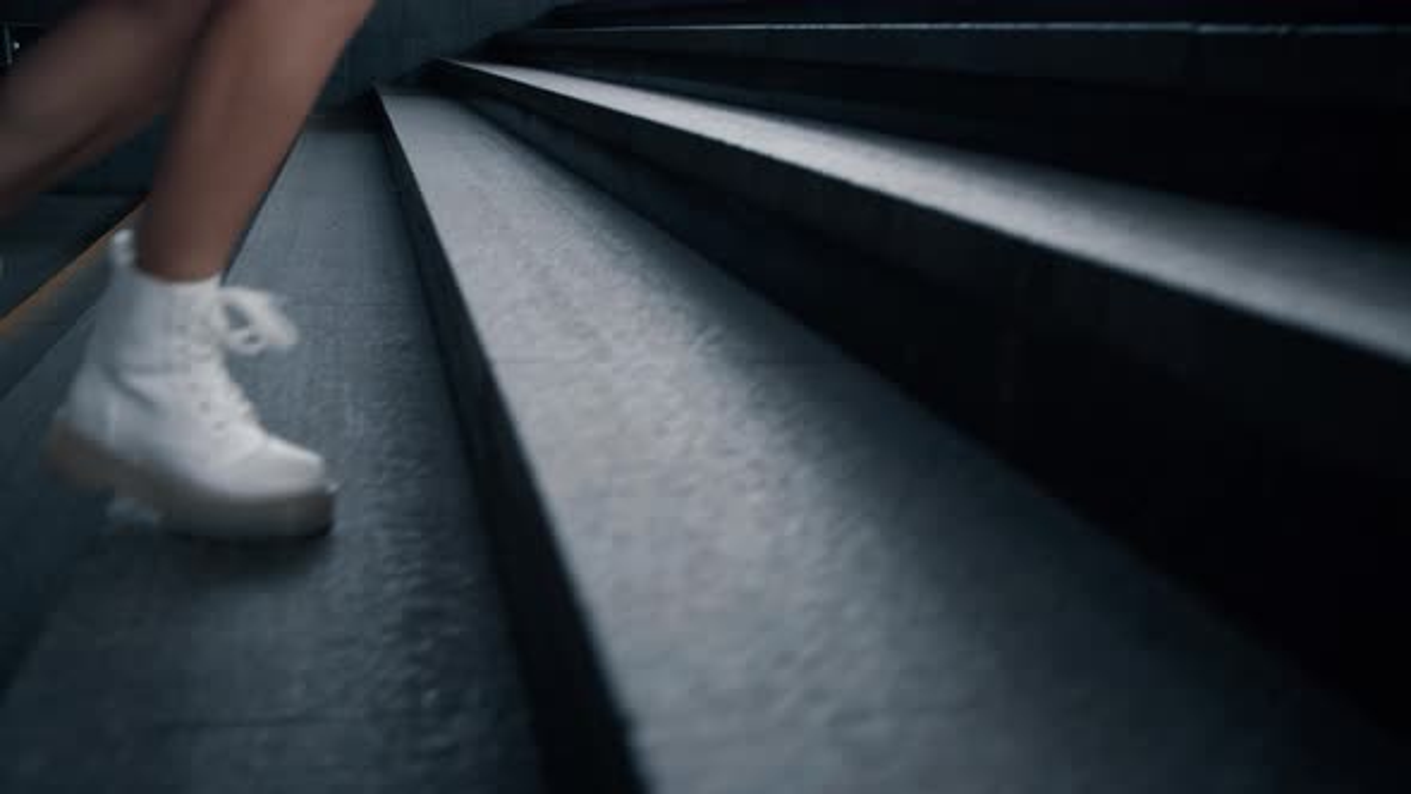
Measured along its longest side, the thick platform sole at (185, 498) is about 0.9 feet.
